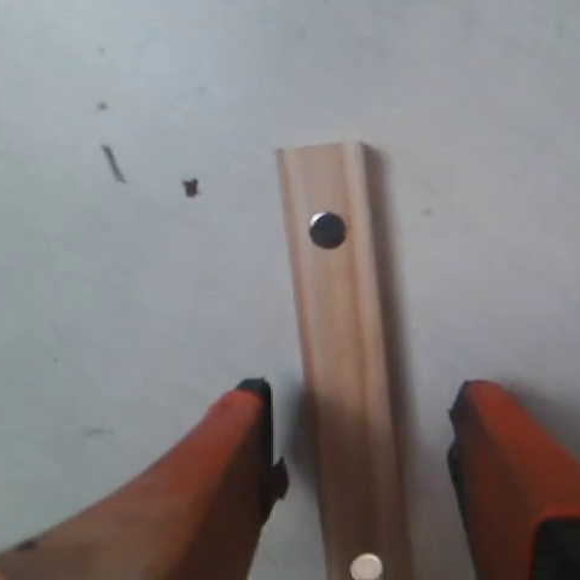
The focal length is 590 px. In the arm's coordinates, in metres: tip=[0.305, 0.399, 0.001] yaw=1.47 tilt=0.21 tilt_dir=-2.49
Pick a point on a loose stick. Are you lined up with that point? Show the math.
Loose stick: at (334, 274)
Going straight down, the gripper lands at: (367, 423)
Offset right in the picture: about -0.007 m
Offset up in the picture: about 0.029 m
Picture right, in the arm's axes = (cos(yaw), sin(yaw)) = (cos(1.47), sin(1.47)) = (0.101, 0.995)
Picture up, in the arm's axes = (-sin(yaw), cos(yaw)) = (-0.995, 0.101)
Move = offset right * picture right + offset up * picture up = -0.007 * (0.101, 0.995) + 0.029 * (-0.995, 0.101) = (-0.030, -0.004) m
New position = tip + move = (0.305, 0.399) + (-0.030, -0.004) = (0.275, 0.395) m
Length of the move = sqrt((-0.030)^2 + (-0.004)^2) = 0.030 m
Lined up (within 0.02 m)? 0.030 >= 0.02, so no
